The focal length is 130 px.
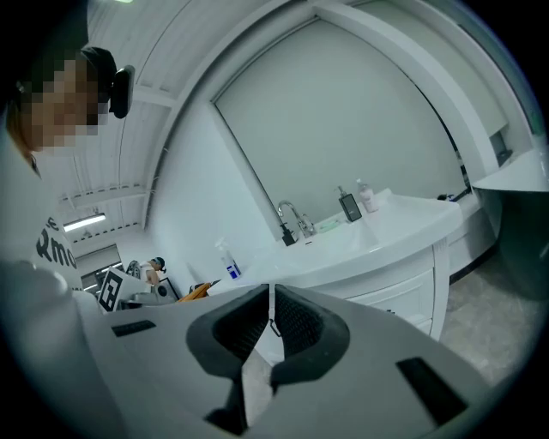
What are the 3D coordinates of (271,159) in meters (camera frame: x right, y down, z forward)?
(-0.011, -0.513, 1.031)

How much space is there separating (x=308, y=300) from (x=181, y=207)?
1954mm

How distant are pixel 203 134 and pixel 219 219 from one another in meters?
0.917

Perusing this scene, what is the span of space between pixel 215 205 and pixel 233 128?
2.649 ft

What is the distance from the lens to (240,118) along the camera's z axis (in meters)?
1.061

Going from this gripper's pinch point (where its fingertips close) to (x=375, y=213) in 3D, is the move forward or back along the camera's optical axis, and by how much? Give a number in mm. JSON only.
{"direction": "forward", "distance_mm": 410}

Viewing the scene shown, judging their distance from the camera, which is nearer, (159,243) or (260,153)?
(260,153)

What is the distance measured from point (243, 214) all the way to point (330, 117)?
1.022 meters

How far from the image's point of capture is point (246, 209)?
3.377 ft

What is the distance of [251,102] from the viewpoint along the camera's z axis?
97.3 centimetres

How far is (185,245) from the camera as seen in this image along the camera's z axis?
1709mm

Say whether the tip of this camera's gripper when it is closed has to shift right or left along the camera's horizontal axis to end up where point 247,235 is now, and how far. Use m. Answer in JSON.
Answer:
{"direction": "left", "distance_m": 0.208}

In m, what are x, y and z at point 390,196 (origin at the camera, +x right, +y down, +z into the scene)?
(0.605, -0.123, 0.524)

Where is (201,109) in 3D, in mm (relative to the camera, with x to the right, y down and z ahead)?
(-807, -1257, 1079)

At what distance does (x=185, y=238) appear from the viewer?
166.7cm

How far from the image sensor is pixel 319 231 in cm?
70.7

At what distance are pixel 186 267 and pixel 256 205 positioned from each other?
6.050ft

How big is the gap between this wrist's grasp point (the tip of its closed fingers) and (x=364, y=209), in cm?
71.5

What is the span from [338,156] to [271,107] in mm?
717

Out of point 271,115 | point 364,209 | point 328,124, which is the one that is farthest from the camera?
point 271,115

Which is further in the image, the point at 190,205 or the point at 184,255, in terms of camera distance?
the point at 184,255

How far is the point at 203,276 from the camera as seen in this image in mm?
1665

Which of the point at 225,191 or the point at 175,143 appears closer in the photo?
the point at 225,191

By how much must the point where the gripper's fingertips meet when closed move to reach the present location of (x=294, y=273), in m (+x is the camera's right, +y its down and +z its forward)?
(0.070, 0.099, 0.251)

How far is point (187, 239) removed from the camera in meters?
1.638

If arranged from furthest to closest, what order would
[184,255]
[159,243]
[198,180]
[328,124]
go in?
[159,243] > [184,255] > [198,180] > [328,124]

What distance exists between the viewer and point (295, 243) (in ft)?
2.514
